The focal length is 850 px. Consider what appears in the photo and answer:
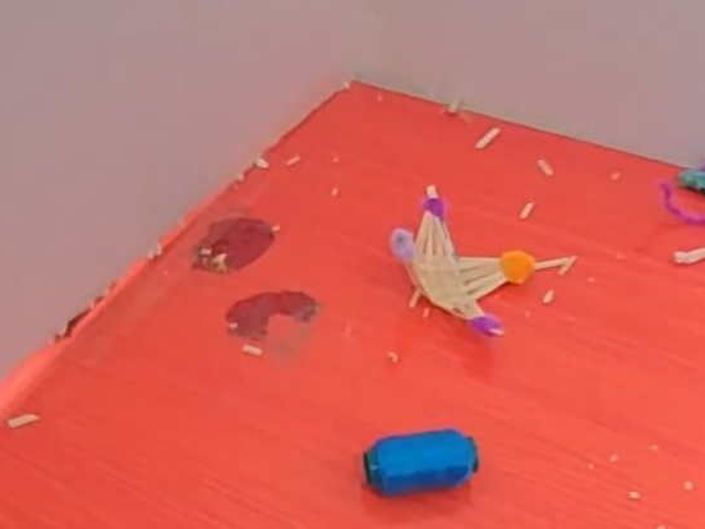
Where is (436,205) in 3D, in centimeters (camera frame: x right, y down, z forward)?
(5.3, -3.8, 54.2)

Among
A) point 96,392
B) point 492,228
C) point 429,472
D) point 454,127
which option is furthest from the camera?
point 454,127

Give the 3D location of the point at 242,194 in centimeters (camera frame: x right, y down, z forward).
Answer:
(-7.8, -4.9, 60.2)

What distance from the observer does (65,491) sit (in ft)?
1.372

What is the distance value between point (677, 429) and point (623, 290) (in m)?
0.110

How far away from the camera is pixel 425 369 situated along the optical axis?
19.12 inches

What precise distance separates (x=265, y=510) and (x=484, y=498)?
0.109 meters

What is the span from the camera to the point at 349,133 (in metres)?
0.662

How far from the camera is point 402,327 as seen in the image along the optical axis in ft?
1.672

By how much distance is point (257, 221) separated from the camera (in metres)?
0.578

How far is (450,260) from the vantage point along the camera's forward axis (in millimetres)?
540

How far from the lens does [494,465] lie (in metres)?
0.435

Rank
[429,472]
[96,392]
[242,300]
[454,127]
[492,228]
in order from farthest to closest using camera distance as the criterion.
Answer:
[454,127], [492,228], [242,300], [96,392], [429,472]

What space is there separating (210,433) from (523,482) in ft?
0.533

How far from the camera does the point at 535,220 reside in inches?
23.38

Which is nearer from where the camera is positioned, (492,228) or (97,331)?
(97,331)

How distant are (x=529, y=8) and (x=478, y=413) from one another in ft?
1.172

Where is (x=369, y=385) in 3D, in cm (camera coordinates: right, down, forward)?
(1.0, 6.8, 47.5)

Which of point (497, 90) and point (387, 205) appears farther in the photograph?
point (497, 90)

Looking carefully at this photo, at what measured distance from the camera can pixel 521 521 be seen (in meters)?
0.414

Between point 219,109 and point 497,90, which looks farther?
point 497,90

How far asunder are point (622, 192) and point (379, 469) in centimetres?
32.5

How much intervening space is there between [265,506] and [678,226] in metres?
0.362
